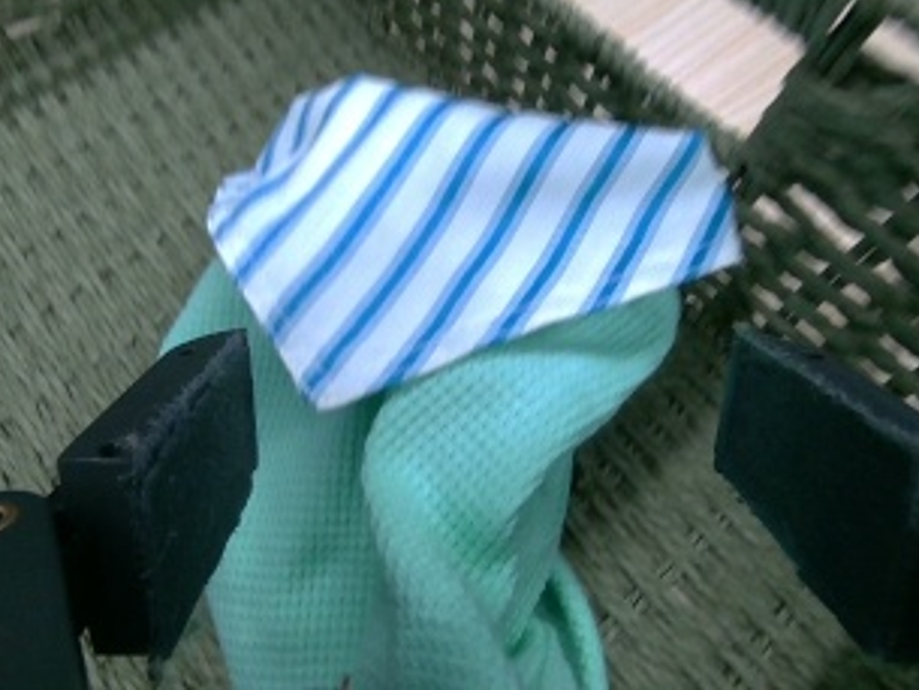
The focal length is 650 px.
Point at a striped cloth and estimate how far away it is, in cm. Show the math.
Position in the image: (438, 221)
Opposite edges: (237, 280), (656, 129)
Size in pixels = sqrt((656 - 237)^2 + (280 - 129)^2) = 445 px
Actual size ≈ 9.8 cm
Depth = focal length * actual size / size in pixels = 650 * 9.8 / 445 = 14.3 cm
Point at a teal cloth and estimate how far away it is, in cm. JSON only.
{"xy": [320, 589], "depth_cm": 14.1}
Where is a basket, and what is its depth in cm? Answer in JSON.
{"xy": [34, 103], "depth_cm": 23.8}
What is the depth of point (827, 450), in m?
0.077
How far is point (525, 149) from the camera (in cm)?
14.7
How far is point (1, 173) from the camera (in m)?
0.226
